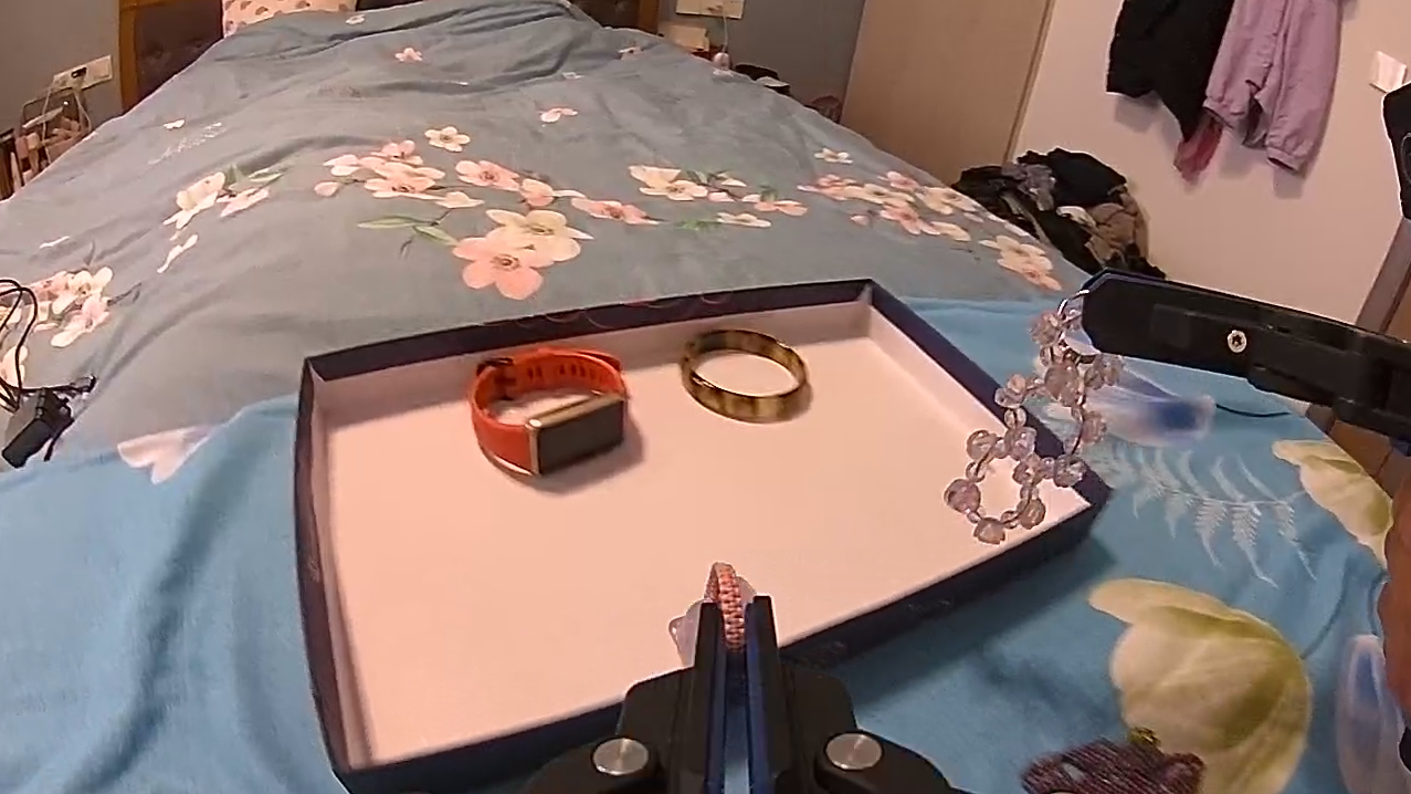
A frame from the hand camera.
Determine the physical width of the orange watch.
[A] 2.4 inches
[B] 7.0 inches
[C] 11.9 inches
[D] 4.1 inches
[A] 2.4 inches

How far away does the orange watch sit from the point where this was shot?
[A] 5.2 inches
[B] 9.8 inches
[B] 9.8 inches

